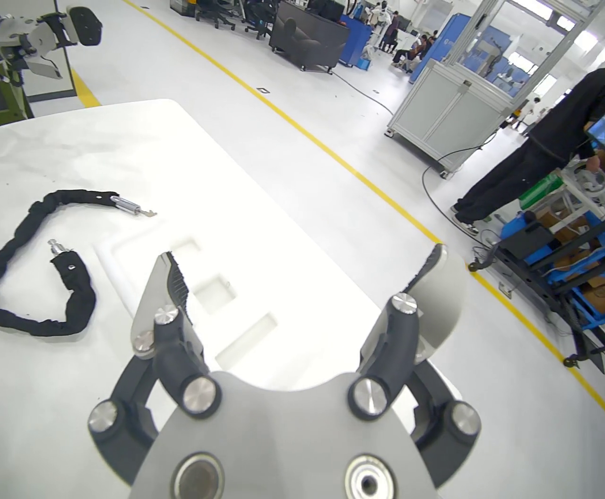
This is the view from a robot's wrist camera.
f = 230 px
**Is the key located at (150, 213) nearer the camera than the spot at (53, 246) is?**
No.

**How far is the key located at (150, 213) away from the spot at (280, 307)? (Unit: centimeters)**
Roughly 29.2cm in a straight line.

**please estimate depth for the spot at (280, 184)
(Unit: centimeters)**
Around 156.0cm.

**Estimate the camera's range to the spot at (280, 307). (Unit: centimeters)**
Maybe 34.7cm.

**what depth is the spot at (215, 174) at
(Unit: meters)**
The depth is 0.514m.

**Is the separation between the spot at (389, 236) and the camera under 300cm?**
Yes.

